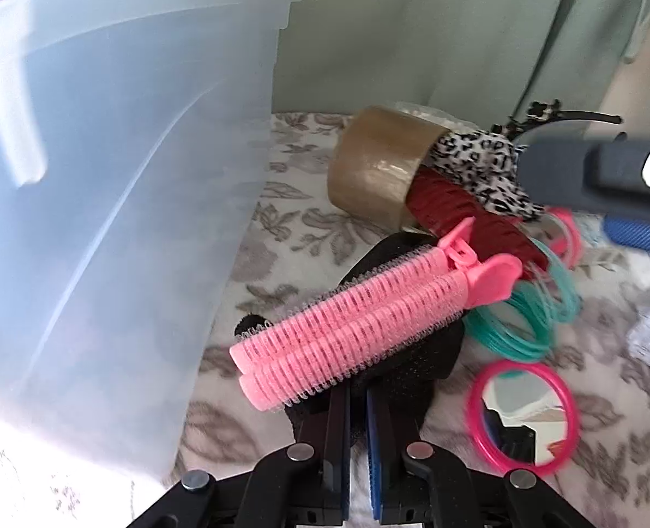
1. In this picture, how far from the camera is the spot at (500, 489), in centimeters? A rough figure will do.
Around 6 cm.
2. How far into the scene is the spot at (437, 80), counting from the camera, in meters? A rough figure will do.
Around 0.32 m.
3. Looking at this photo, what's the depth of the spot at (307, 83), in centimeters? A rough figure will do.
Around 35 cm.
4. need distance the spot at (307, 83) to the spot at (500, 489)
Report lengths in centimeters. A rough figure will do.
Around 40 cm.
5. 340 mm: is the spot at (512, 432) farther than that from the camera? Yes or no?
No.
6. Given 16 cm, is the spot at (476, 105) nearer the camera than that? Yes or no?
No.
